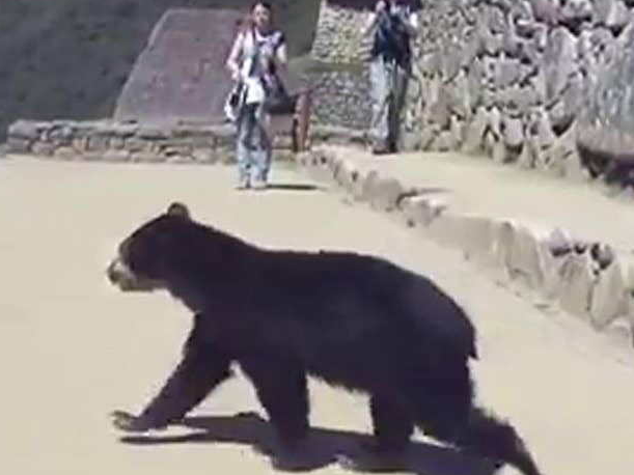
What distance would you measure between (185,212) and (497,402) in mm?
1576

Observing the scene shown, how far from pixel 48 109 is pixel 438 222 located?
3081cm

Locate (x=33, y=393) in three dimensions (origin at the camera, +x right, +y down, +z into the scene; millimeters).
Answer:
(-1093, 603, 8238)

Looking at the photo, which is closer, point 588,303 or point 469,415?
point 469,415

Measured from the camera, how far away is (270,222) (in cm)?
1579

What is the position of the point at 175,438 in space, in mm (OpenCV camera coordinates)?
(-489, 696, 7404)

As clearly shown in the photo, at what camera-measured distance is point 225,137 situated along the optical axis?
26432 millimetres

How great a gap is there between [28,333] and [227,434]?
8.41ft

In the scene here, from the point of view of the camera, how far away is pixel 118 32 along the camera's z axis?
47.2 metres

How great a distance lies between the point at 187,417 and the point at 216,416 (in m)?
0.15

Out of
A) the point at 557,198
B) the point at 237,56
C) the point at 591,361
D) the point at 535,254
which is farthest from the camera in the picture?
the point at 237,56

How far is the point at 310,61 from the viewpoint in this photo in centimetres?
3437

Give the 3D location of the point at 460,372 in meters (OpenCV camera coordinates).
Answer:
(0.43, 0.40, 6.39)

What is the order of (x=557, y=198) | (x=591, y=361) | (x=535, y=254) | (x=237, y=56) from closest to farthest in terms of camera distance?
1. (x=591, y=361)
2. (x=535, y=254)
3. (x=557, y=198)
4. (x=237, y=56)

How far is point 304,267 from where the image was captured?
6.83m

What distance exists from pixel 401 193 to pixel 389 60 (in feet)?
19.5

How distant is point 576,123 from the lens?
51.0ft

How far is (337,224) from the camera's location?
51.3 ft

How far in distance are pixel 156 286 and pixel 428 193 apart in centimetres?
811

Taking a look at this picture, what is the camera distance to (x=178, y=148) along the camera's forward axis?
86.7 feet

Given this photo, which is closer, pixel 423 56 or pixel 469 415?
pixel 469 415

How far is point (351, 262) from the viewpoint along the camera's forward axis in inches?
268

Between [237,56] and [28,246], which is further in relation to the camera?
[237,56]
